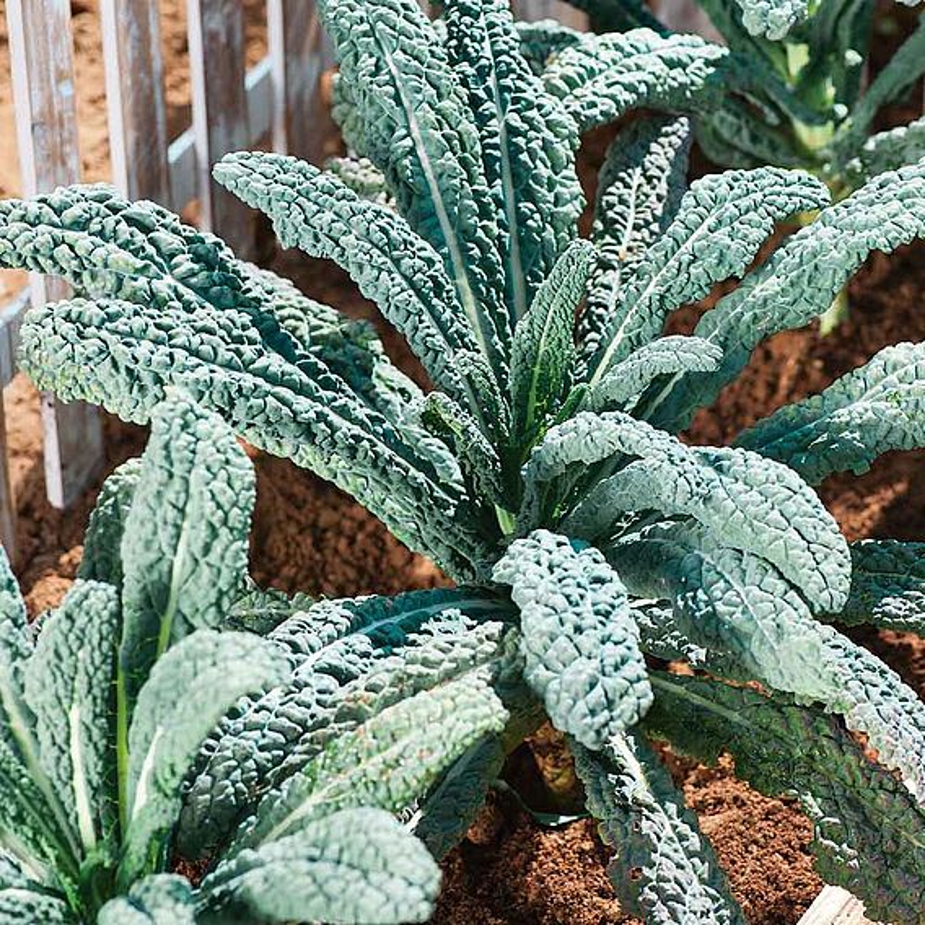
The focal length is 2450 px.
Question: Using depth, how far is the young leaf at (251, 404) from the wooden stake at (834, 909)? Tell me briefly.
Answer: About 0.51 m, straight-line.

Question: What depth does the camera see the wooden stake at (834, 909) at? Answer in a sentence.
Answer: That's 1.63 m.

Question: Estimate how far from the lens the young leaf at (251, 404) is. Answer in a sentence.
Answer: That's 1.52 m.

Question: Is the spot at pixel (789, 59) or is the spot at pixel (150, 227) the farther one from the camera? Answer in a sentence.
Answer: I'd go with the spot at pixel (789, 59).

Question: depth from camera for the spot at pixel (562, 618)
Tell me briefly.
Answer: Around 1.41 m.

